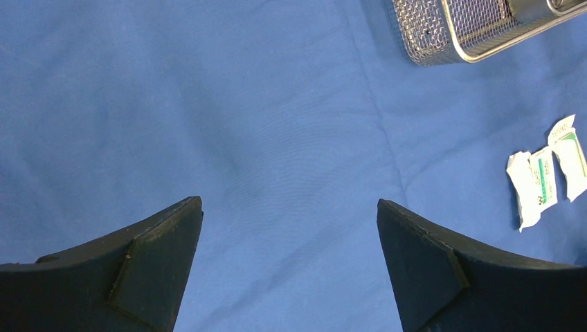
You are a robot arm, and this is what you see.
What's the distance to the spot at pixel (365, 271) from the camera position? 334 mm
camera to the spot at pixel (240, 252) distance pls 280 mm
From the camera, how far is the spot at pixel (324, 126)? 300 mm
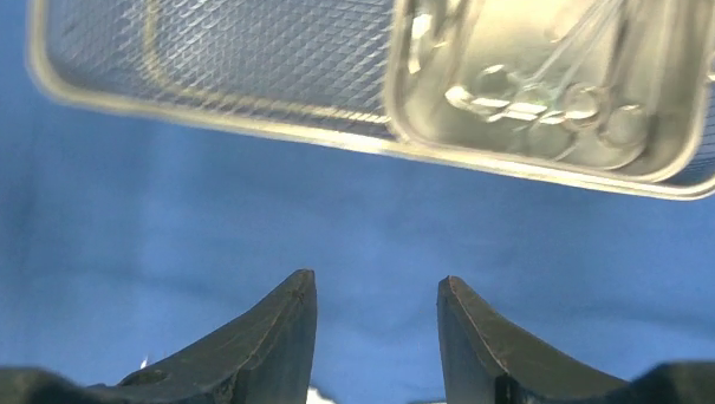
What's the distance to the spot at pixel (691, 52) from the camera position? 268 mm
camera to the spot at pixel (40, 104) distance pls 336 mm
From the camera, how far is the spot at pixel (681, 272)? 289 mm
